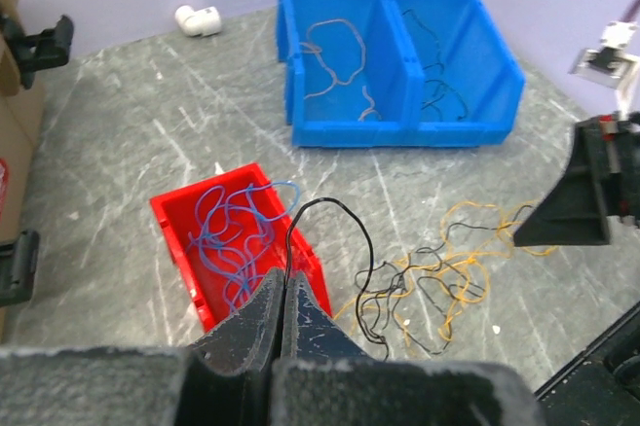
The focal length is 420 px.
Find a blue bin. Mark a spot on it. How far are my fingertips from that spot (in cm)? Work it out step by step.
Where the fingertips would meet: at (289, 278), depth ≈ 14.9 cm
Blue bin: at (412, 95), depth ≈ 52.6 cm
Forward = object depth - fingertip depth = 52.6 - 14.9 = 37.7 cm
Right of the fingertips ≈ 13.9 cm
Down from the fingertips ≈ -18.5 cm
Straight-line distance = sqrt(forward^2 + right^2 + down^2) = sqrt(37.7^2 + 13.9^2 + (-18.5)^2) = 44.2 cm
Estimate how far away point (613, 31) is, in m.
0.334
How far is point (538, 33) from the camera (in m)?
0.761
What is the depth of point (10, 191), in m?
0.440
